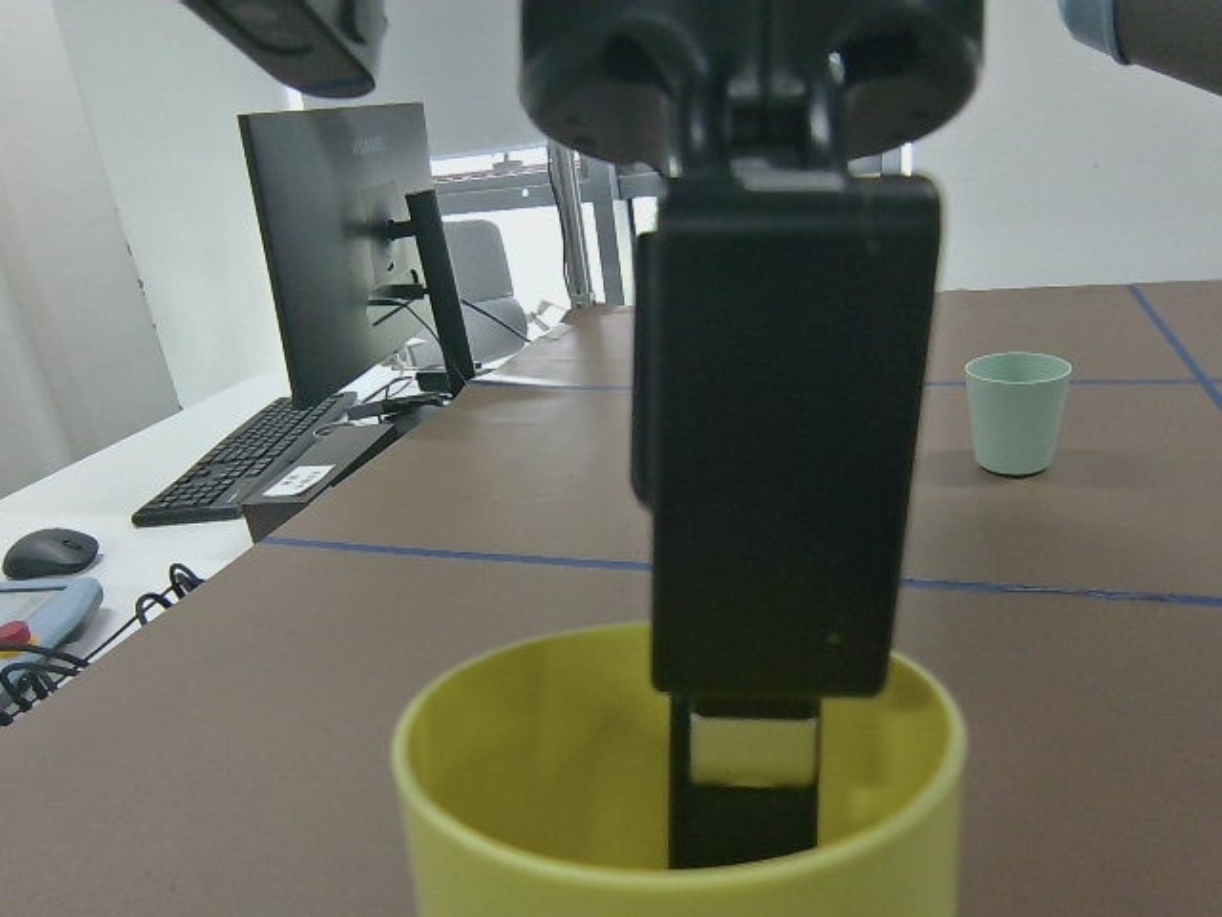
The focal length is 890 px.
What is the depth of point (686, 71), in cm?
14.5
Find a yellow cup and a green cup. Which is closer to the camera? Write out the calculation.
Yellow cup: at (527, 755), depth ≈ 14.2 cm
Green cup: at (1016, 390), depth ≈ 68.5 cm
Compare the depths: 14.2 < 68.5
Closer: yellow cup
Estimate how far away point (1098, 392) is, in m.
0.852
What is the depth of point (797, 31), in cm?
14.1
